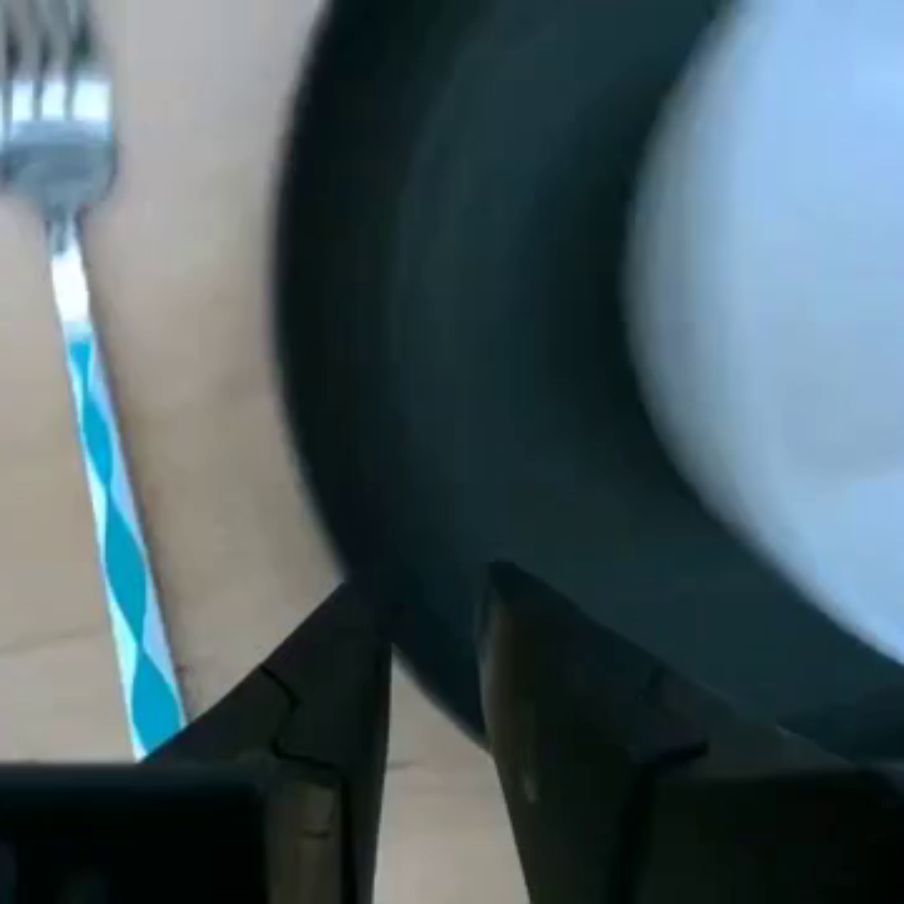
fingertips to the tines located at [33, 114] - Left: 7.6 centimetres, then up: 6.6 centimetres, then forward: 9.1 centimetres
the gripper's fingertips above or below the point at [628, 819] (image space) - Above
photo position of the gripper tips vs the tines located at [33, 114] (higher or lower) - Lower
